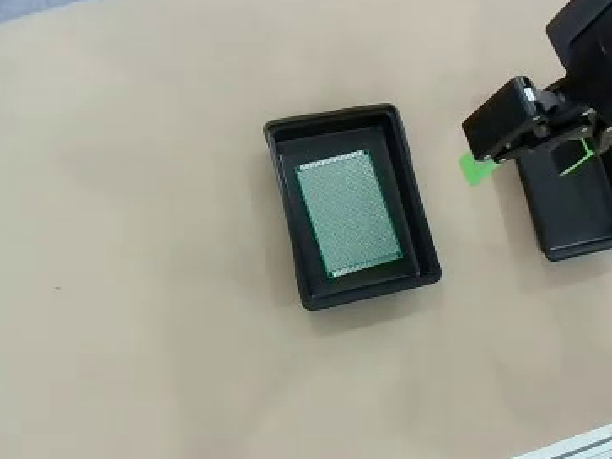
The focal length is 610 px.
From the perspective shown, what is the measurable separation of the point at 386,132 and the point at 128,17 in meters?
0.316

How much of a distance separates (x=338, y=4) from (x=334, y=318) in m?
0.355

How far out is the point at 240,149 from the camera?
24.30 inches

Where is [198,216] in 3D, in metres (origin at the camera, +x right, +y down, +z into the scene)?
(-0.107, -0.014, 0.597)

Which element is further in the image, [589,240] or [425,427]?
[589,240]

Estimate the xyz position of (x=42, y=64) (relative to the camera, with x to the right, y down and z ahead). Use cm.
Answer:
(-29.3, -18.7, 61.8)

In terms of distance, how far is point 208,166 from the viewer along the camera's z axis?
0.610 metres

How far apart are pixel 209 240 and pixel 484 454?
35.3 centimetres

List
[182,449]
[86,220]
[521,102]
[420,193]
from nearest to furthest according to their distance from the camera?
[521,102]
[182,449]
[86,220]
[420,193]

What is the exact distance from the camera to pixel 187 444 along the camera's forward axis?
54.7cm

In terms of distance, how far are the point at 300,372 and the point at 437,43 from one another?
1.305ft

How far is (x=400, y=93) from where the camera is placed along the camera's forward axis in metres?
0.650

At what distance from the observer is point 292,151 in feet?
2.036

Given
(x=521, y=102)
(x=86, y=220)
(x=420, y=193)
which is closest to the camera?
(x=521, y=102)

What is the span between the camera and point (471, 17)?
683 mm

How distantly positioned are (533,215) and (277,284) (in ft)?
0.913

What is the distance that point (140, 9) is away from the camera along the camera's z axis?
25.33 inches

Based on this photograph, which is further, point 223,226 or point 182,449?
point 223,226

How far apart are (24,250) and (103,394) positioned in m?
0.166

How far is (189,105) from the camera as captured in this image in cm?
62.3

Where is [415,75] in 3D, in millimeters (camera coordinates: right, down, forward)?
(119, -174, 657)

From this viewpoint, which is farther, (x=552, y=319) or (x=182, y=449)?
(x=552, y=319)

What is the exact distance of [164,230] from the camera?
1.940 feet
